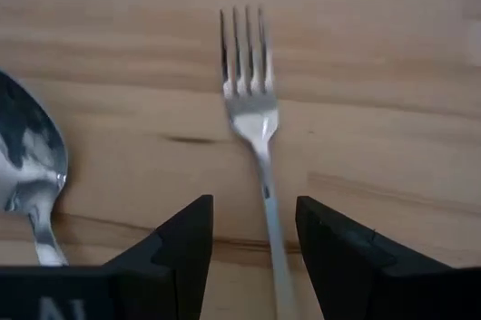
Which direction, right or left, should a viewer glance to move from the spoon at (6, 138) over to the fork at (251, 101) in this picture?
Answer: Right
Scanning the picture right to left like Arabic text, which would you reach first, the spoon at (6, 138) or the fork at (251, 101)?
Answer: The fork
